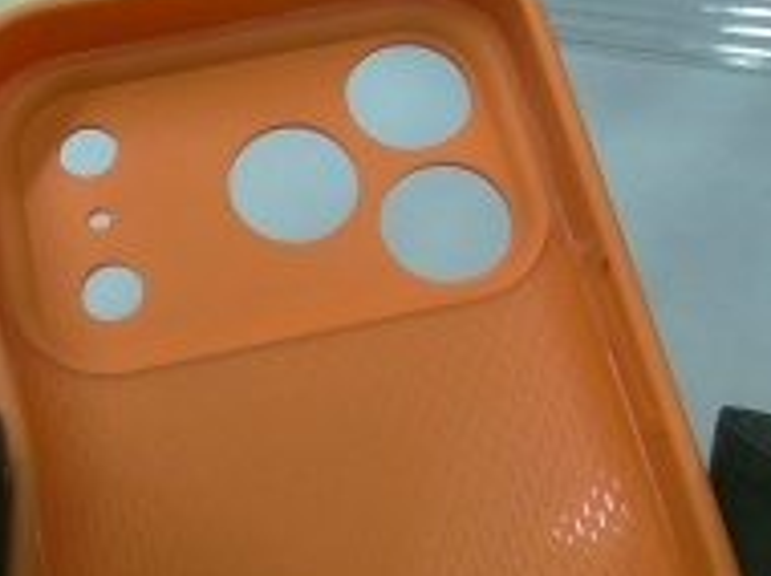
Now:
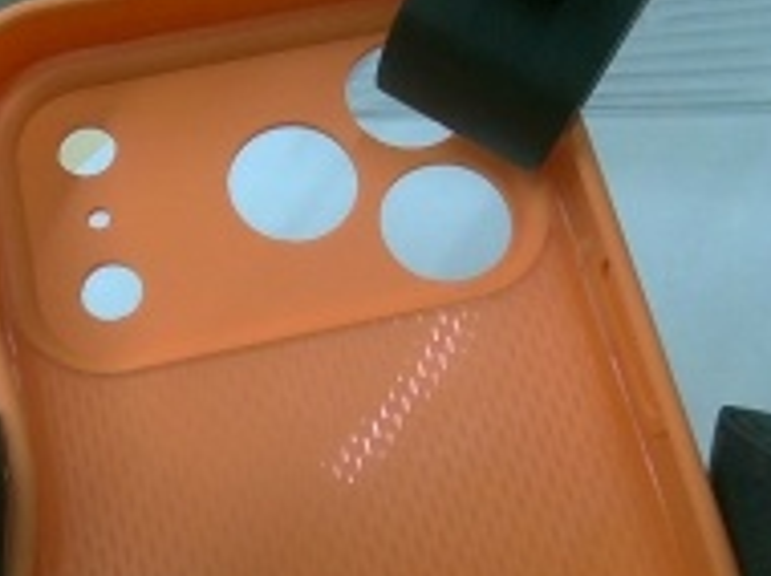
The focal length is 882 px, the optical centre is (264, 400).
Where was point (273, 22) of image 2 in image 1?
moved
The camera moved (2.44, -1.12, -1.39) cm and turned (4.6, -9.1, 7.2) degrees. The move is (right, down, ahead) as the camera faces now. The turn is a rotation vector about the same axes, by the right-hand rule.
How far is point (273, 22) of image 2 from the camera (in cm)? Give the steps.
Match in image 1: it moved, so can't triangulate
Estimated depth ~ 10.1 cm
